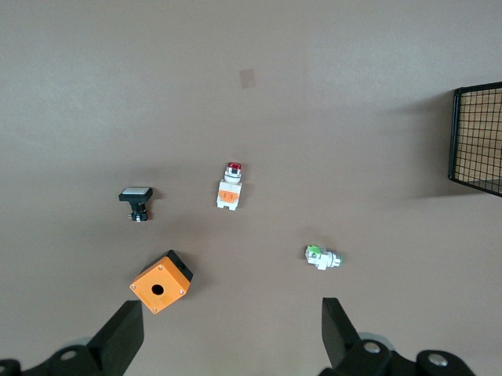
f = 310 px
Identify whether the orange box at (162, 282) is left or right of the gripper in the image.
It's left for the orange box.

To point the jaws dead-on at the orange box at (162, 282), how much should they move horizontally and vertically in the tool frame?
The gripper should go 5.9 inches to the left and 5.2 inches down.

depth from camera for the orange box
Somewhere near 21.1 inches.

